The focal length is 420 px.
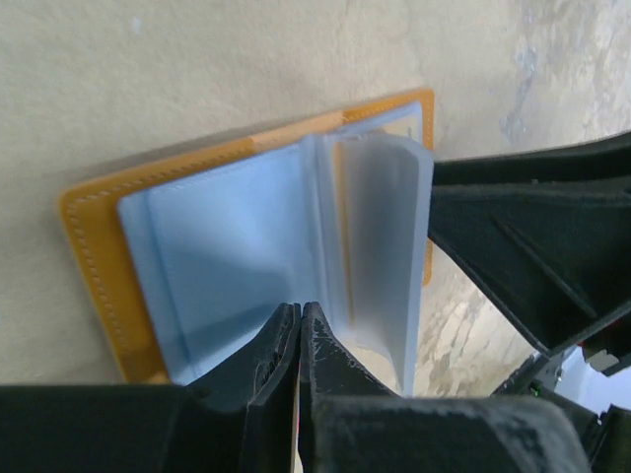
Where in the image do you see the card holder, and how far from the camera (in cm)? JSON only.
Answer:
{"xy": [103, 265], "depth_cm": 11.7}

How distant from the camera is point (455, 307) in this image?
10.99 inches

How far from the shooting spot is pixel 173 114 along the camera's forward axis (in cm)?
12.0

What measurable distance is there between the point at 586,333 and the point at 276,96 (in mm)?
133

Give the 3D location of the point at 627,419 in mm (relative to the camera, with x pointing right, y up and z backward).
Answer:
(265, -155, -348)

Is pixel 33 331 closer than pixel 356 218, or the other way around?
pixel 33 331

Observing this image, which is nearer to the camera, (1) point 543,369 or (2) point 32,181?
(2) point 32,181

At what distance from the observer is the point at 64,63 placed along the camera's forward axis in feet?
0.328

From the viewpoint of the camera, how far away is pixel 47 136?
0.335 feet

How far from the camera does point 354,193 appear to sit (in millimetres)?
166

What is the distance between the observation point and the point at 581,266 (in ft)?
0.472

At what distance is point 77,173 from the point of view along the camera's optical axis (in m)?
0.108

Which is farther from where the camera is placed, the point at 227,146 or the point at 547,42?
the point at 547,42

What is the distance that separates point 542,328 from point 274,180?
0.370 feet

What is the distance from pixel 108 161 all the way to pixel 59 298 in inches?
1.54

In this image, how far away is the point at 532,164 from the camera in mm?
170

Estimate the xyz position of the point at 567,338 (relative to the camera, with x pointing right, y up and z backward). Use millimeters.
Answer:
(90, -36, -148)

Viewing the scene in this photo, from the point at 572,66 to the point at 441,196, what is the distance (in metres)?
0.217
